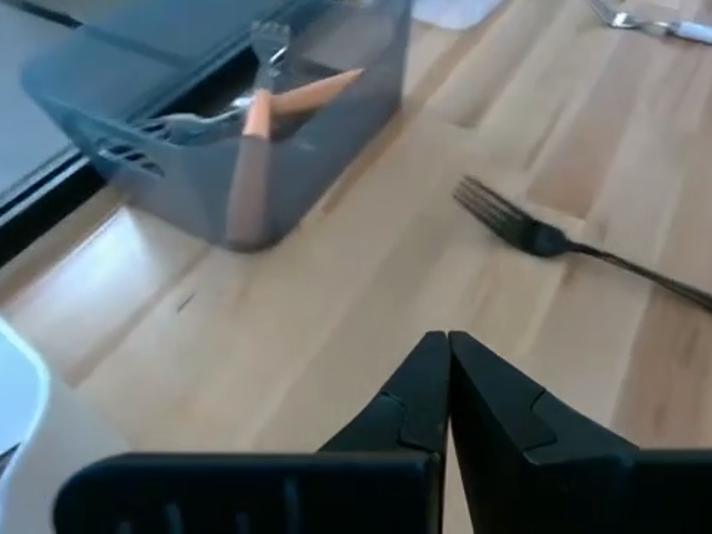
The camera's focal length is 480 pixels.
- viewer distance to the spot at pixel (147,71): 0.321 m
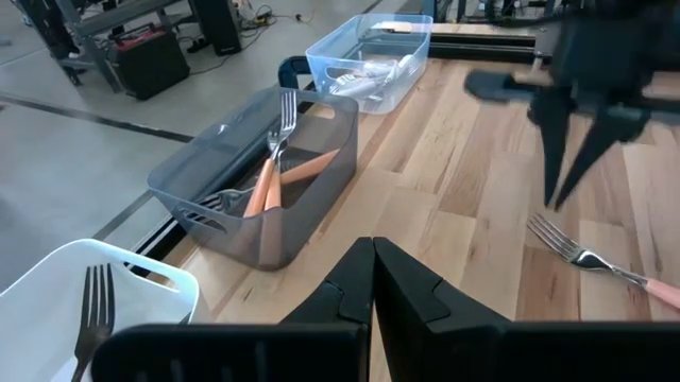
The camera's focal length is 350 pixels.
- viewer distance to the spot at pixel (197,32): 3.569 m
